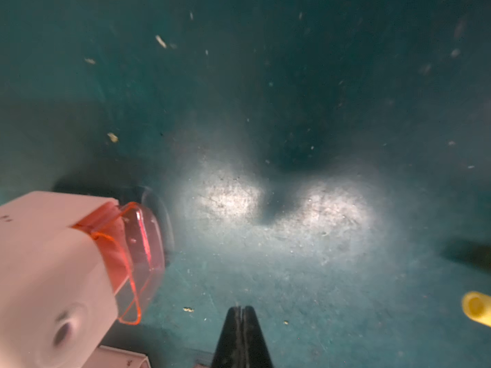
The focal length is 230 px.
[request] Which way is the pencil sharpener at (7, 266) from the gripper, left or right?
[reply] Left.
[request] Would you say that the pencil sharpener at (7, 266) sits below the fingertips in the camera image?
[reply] No.
